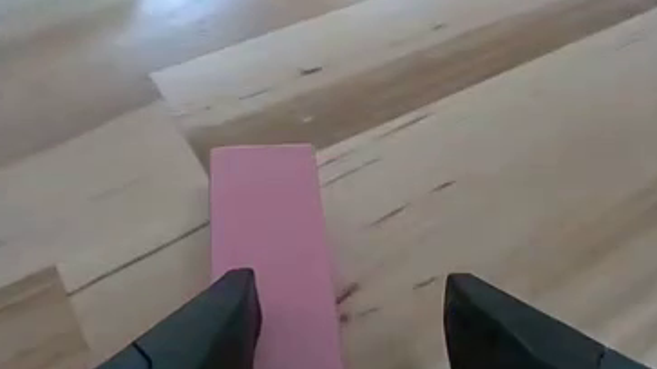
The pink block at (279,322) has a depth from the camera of 110 millimeters.
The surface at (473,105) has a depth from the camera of 153 millimeters.
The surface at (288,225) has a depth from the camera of 122 millimeters.
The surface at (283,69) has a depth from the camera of 155 millimeters.
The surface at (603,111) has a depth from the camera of 155 millimeters.
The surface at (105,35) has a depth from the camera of 156 millimeters.
